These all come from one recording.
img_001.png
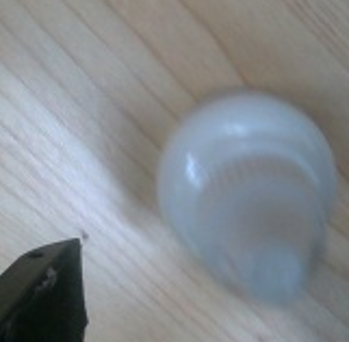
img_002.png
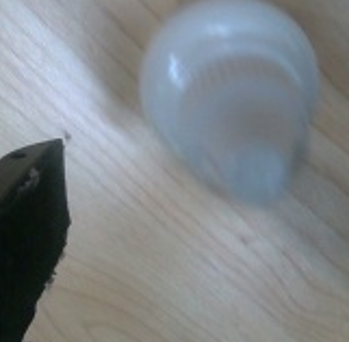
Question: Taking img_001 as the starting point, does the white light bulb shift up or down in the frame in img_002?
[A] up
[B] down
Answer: A

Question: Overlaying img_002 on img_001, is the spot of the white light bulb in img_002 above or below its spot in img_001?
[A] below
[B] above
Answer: B

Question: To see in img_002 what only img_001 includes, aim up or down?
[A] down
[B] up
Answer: B

